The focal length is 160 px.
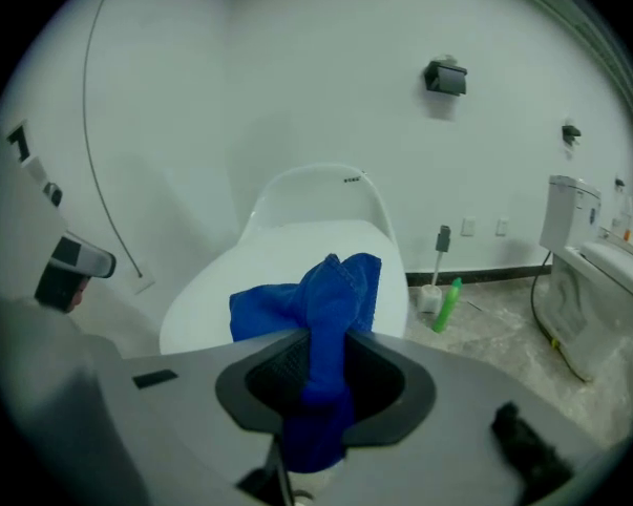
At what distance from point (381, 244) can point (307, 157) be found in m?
0.61

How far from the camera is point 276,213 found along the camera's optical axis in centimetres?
47.3

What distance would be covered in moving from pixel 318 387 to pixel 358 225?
1.120 feet

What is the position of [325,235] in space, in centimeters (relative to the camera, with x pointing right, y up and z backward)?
(2.0, 3.7, -33.4)

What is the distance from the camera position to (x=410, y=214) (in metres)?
0.67

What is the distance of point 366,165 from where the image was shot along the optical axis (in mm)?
634

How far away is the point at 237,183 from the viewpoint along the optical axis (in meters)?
0.80

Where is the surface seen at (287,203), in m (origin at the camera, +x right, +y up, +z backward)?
(-0.091, 0.153, -0.473)

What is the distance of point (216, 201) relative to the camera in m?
0.72

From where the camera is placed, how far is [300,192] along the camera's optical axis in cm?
46.7

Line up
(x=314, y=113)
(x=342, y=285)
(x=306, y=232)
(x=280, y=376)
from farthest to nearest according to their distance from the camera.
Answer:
(x=314, y=113), (x=306, y=232), (x=342, y=285), (x=280, y=376)

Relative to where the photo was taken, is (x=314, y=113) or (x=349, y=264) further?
(x=314, y=113)

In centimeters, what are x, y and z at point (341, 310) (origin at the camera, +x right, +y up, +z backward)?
(1.6, -3.7, -9.9)

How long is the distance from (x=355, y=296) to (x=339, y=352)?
0.127 ft

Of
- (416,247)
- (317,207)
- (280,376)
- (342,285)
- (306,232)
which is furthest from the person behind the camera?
(416,247)

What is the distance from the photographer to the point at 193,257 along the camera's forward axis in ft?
2.00

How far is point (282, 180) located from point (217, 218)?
48.4 centimetres

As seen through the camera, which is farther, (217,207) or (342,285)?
(217,207)

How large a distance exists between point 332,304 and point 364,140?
0.75m

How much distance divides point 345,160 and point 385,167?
0.600 feet

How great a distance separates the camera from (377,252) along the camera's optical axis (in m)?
0.25

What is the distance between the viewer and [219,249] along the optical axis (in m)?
0.76

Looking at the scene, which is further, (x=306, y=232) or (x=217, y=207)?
(x=217, y=207)
